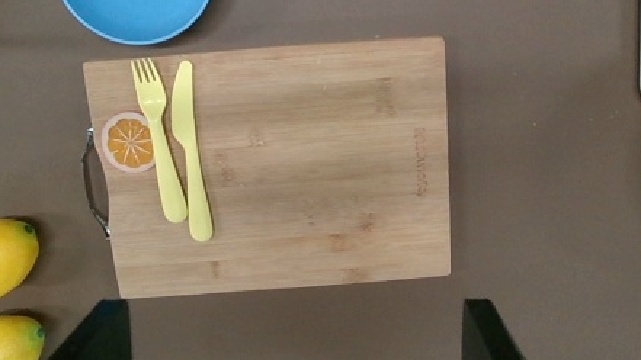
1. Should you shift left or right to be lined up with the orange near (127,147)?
left
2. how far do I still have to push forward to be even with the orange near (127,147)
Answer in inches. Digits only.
14.0
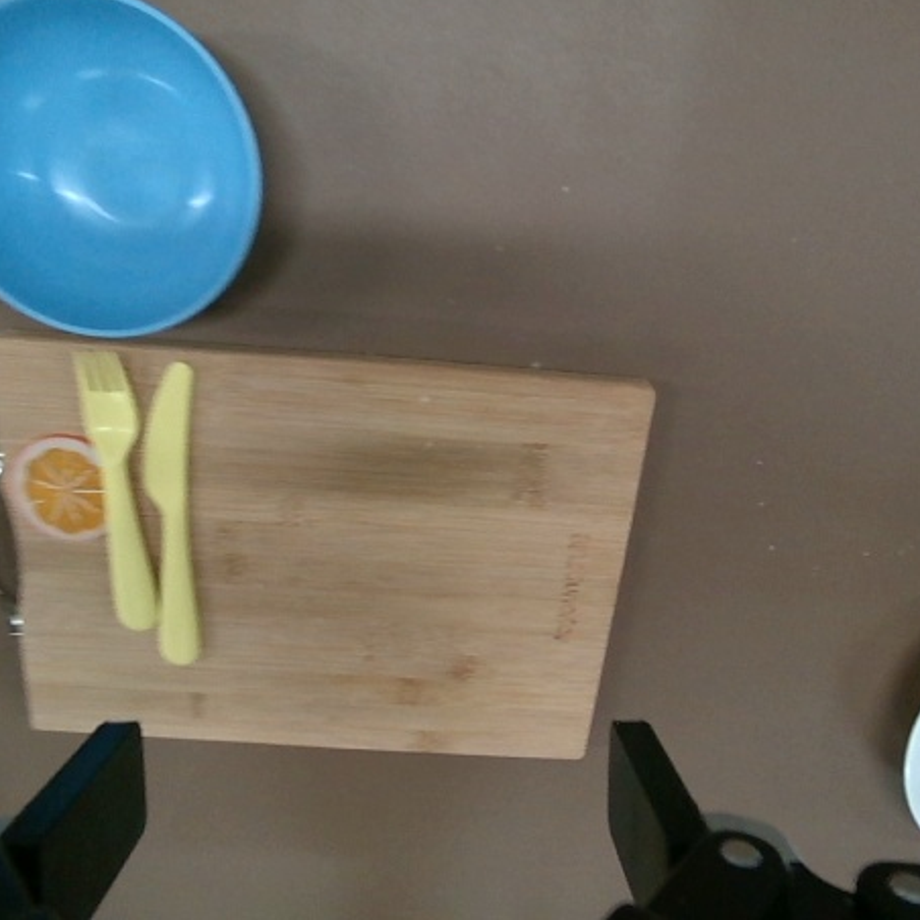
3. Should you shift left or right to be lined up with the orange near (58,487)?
left
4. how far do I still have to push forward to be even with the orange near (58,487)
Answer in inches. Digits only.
9.4
